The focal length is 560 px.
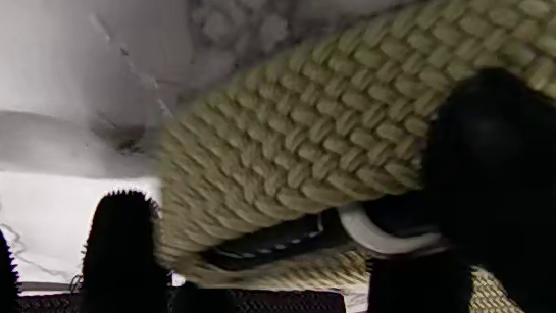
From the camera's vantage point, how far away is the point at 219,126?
104 mm

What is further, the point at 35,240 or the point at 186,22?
the point at 35,240

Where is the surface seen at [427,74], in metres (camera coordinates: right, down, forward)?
(0.023, -0.012, 0.090)

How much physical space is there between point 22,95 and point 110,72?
18 millimetres

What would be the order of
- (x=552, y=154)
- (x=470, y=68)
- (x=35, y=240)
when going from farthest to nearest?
(x=35, y=240) → (x=470, y=68) → (x=552, y=154)

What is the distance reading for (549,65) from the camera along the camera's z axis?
88 millimetres

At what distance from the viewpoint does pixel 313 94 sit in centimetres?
9.5

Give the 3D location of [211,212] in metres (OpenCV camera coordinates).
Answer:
(-0.012, 0.010, 0.101)

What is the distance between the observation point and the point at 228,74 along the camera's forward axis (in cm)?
11.2

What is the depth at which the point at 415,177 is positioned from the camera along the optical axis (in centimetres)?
8.6

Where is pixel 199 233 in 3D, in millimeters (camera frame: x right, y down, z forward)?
(-15, 15, 103)

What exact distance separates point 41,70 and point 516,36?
8.1 cm

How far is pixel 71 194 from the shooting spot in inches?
6.10

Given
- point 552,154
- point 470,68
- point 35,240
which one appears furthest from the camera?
point 35,240

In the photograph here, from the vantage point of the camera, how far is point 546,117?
0.071m

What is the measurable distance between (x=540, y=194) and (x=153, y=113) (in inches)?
3.25

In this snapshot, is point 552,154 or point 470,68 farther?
point 470,68

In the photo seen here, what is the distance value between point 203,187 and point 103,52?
0.030 metres

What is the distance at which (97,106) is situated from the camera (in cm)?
11.6

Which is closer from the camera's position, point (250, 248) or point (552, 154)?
point (552, 154)

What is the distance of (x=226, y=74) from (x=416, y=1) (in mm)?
37

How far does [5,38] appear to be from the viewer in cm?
9.3

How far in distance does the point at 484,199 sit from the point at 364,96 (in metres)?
0.029
